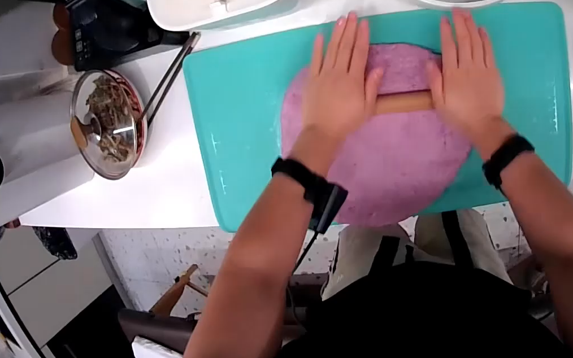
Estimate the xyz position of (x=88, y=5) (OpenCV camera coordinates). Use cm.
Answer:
(-25.6, -19.8, 33.9)

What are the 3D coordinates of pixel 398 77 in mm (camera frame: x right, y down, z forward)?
(154, -140, 447)

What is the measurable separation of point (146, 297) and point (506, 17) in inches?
98.25

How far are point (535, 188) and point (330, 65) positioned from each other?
0.974ft

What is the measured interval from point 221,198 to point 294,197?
10.05 inches

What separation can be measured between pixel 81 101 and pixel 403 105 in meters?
0.62

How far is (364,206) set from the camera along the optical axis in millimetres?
516

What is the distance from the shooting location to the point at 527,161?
1.086 feet

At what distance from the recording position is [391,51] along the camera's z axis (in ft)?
1.44

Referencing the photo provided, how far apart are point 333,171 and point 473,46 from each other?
27.0 centimetres

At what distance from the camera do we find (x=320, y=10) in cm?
45.7

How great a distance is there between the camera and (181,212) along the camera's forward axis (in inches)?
74.67

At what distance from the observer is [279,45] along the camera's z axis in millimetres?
495

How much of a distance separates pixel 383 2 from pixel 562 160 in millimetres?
376

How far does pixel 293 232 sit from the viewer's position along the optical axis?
37.7cm

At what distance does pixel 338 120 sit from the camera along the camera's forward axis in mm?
431

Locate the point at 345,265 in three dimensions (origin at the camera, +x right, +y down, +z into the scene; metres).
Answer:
(0.117, 0.182, 0.699)

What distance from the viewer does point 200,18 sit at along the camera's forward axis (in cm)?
36.4
